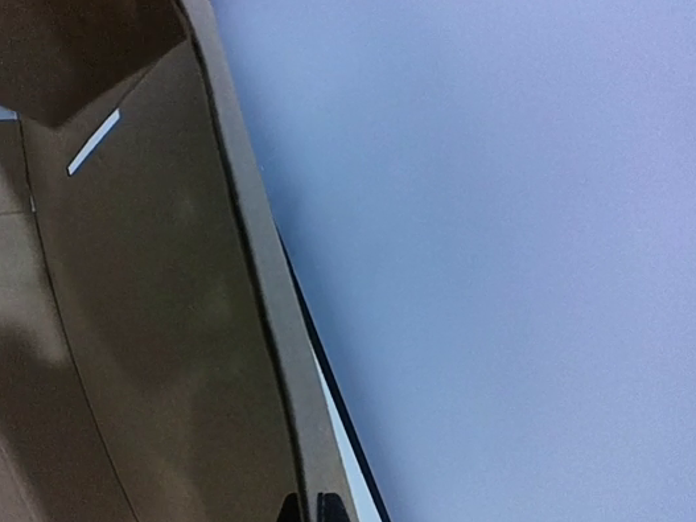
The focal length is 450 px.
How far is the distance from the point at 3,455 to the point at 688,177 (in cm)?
46.8

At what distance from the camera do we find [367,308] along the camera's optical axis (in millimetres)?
422

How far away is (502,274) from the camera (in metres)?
0.36

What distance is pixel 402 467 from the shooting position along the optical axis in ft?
1.49

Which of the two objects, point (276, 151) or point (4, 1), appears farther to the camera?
point (276, 151)

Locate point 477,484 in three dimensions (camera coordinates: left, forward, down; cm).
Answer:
(-13.8, 41.8, 22.9)

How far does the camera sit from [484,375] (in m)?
0.39

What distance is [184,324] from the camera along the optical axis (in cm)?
16.5

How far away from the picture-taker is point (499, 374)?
1.252 ft

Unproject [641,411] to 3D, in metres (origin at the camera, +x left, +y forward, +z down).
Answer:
(-0.263, 0.329, 0.129)

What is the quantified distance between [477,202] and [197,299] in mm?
260

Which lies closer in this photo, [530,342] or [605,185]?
[605,185]

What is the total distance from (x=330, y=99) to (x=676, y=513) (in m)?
0.53

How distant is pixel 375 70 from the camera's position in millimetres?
360

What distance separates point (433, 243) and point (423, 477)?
0.837 feet

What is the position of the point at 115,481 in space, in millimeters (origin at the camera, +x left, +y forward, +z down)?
(125, 202, 120)

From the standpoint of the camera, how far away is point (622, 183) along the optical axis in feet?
0.98

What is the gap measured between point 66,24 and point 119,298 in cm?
12.4

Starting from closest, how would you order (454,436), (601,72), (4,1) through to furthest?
(4,1) < (601,72) < (454,436)

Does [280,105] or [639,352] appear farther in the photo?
[280,105]

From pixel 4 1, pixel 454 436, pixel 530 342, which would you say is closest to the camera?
pixel 4 1

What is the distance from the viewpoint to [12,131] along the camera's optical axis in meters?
0.20

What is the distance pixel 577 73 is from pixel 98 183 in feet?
1.07
